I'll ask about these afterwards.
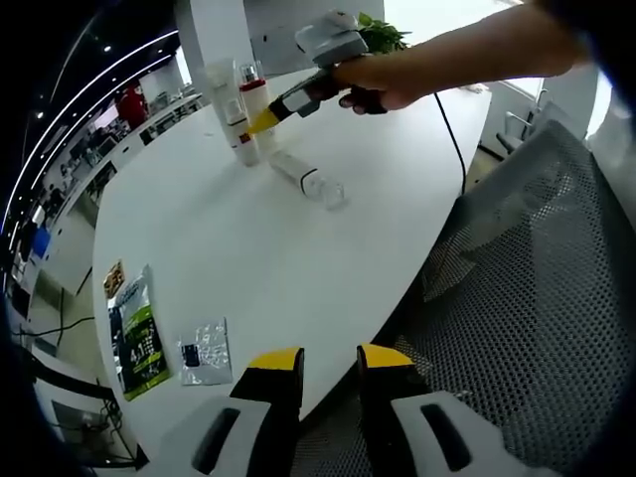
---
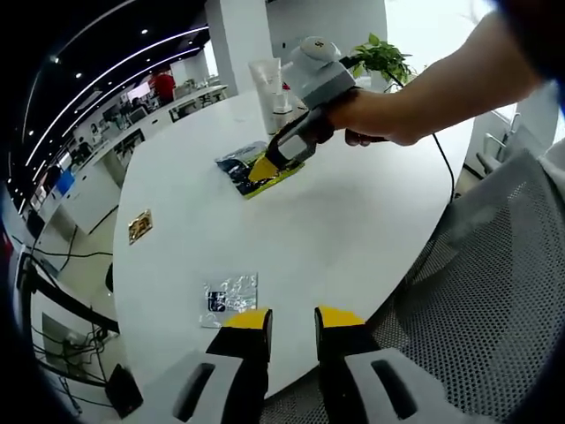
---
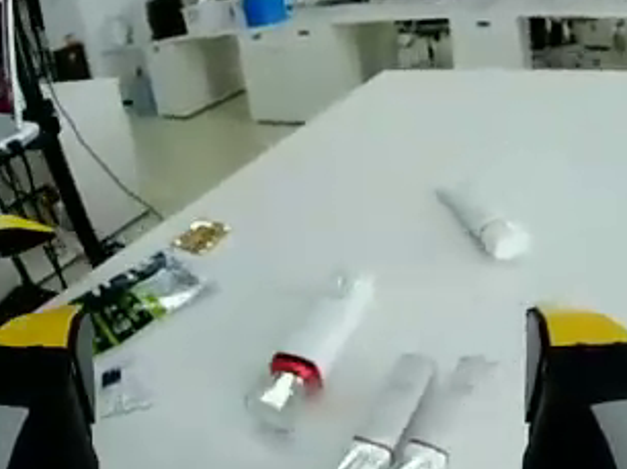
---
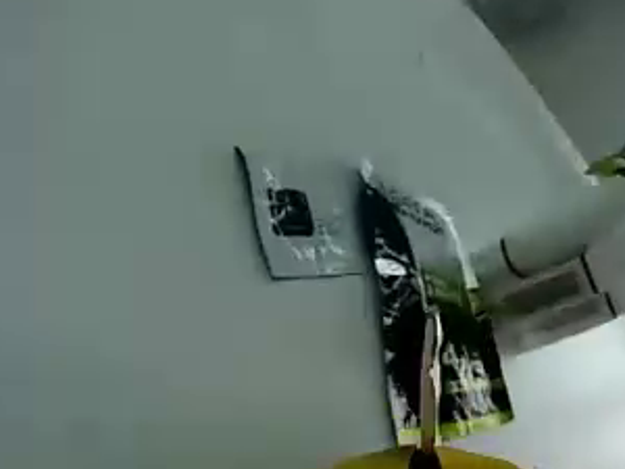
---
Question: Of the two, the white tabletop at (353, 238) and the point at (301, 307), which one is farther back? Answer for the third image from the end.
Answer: the white tabletop at (353, 238)

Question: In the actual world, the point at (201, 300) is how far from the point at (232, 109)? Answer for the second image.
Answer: about 74.7 cm

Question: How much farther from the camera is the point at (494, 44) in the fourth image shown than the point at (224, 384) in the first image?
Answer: 82.5 cm

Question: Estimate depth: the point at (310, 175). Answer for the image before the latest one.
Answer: about 66.7 cm

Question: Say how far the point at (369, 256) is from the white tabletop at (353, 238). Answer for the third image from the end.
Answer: about 3.0 cm

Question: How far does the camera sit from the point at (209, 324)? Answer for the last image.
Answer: about 14.7 cm

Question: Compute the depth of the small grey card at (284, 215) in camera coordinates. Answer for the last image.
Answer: about 19.6 cm

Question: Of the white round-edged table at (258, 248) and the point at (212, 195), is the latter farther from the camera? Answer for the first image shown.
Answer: yes

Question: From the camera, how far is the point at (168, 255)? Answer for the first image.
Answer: about 22.3 cm

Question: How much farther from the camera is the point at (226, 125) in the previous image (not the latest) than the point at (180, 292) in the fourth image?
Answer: 318.0 cm

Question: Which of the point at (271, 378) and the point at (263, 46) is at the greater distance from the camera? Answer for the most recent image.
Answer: the point at (263, 46)

